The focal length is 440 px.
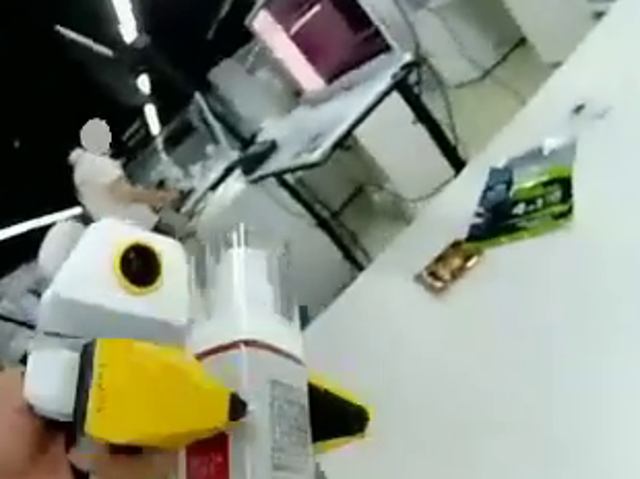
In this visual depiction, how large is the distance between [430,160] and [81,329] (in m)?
2.00

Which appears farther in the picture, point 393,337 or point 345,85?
point 345,85

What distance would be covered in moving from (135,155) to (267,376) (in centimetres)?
505.3

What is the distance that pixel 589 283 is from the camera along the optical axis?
26.2 centimetres

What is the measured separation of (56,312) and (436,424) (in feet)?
0.77

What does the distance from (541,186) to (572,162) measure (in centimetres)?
4.7

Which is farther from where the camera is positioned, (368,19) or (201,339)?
(368,19)

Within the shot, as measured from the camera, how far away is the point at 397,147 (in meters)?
1.97

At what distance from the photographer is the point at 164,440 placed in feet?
0.28

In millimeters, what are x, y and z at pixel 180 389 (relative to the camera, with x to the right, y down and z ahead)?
(-28, 31, 83)

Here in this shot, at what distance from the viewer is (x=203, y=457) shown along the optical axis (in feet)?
0.29

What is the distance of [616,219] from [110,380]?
1.136 ft

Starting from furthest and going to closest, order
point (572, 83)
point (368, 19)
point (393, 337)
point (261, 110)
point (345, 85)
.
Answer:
point (261, 110) > point (345, 85) > point (368, 19) > point (572, 83) > point (393, 337)

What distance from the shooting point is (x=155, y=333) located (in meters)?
0.19

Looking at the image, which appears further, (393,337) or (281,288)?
(393,337)

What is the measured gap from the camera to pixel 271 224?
1.71 m

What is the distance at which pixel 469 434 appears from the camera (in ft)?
0.78

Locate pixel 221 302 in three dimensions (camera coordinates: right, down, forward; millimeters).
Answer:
(-24, 15, 103)

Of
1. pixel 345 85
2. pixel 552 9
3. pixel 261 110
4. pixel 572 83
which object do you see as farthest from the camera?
pixel 261 110

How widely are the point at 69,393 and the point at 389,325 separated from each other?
313 mm

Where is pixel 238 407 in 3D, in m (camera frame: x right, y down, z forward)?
(-0.015, 0.032, 0.079)

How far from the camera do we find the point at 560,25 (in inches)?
82.53

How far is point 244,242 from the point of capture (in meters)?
0.11
